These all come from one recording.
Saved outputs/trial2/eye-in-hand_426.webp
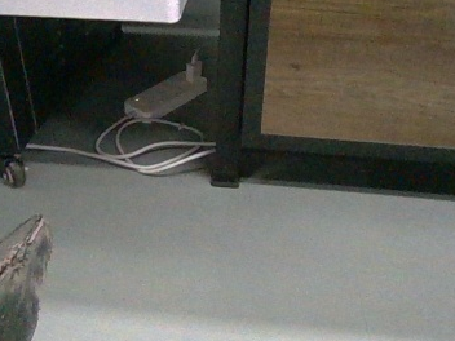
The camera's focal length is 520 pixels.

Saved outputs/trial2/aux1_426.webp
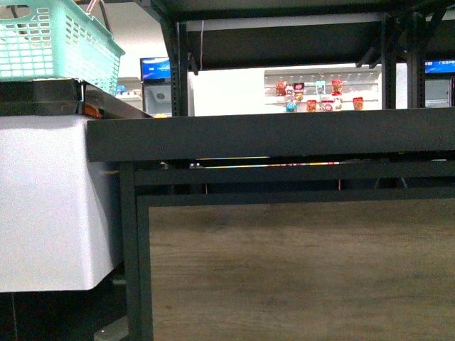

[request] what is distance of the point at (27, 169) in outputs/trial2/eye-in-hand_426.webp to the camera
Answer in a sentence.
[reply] From the lens, the point at (27, 169) in outputs/trial2/eye-in-hand_426.webp is about 972 mm away.
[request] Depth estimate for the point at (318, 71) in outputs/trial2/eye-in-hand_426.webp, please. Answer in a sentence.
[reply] The point at (318, 71) in outputs/trial2/eye-in-hand_426.webp lies at roughly 830 mm from the camera.
